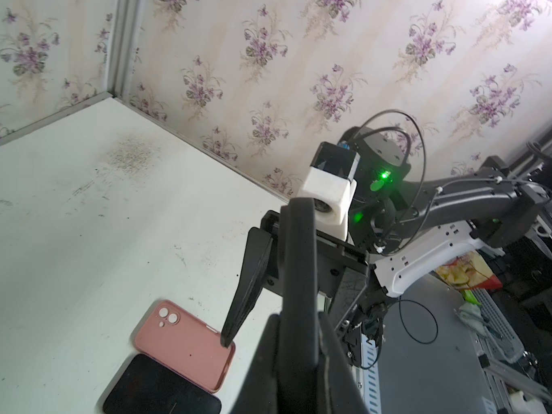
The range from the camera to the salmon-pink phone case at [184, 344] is 43.9 centimeters.
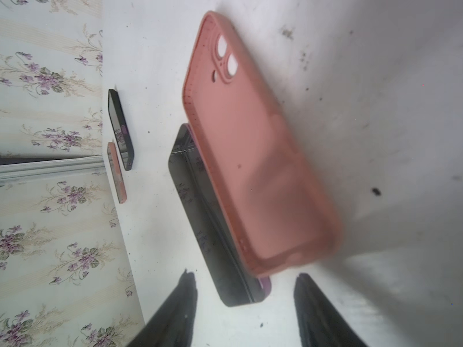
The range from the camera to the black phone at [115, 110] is 38.3 centimeters.
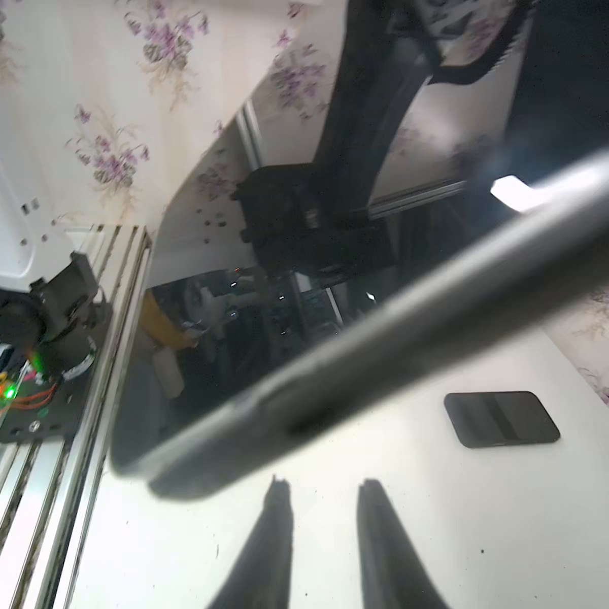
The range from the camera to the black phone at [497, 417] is 47.5 centimeters.
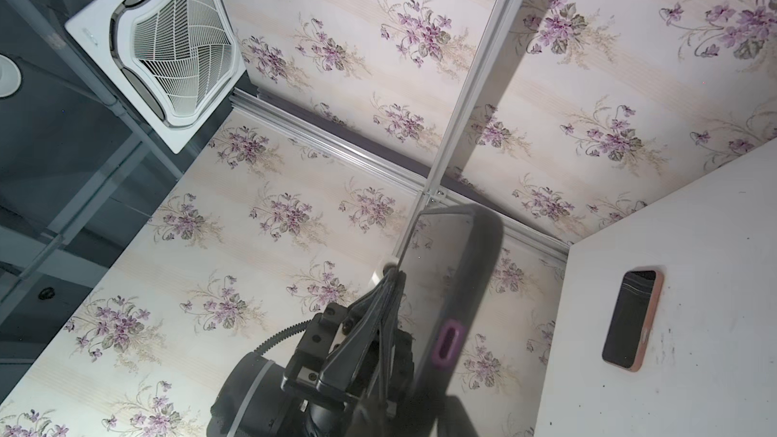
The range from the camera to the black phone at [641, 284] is 51.5 centimeters.
